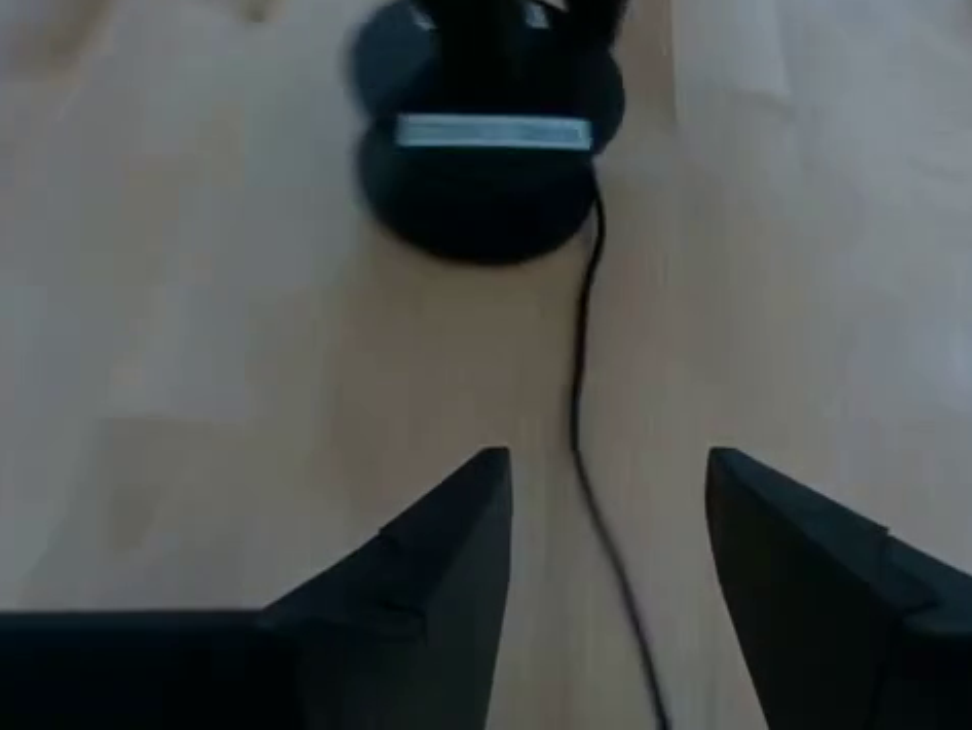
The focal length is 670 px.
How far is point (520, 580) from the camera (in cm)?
13.9
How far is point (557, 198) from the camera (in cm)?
17.4
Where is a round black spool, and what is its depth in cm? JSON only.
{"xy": [488, 206], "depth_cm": 16.2}
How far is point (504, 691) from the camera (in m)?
0.13
